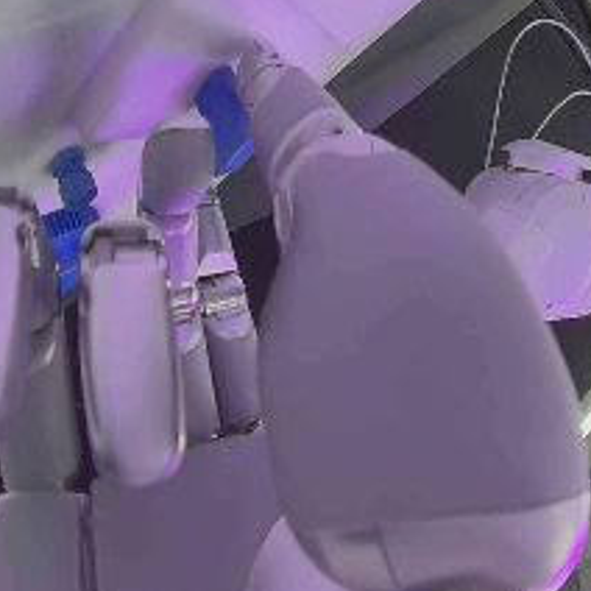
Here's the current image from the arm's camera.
Query: What's the distance from my viewpoint to point (68,98)? No need to be exact. Answer in a sentence.
Result: The z-distance from the camera to point (68,98) is 9 centimeters.
Query: Can you tell how much farther the camera is from point (271,34) than from point (12,1)? No need to be exact. Answer in a sentence.
Result: With point (12,1) set to zero depth, point (271,34) sits at 8 centimeters.
Query: Point (260,15) is it farther from camera than point (32,121)? (yes/no)
Result: yes
Query: i need the depth for point (59,37)
No need to be exact. Answer in a sentence.
Result: Relative to the camera, point (59,37) sits at a depth of 7 centimeters.
Query: i need the depth for point (199,37)
No need to be exact. Answer in a sentence.
Result: The camera is separated from point (199,37) by 10 centimeters.
Query: Report the point-to-point distance between point (260,15) and point (12,1). No need to be exact. Answer in a sentence.
Result: The vector from point (260,15) to point (12,1) has a length of 8 centimeters.
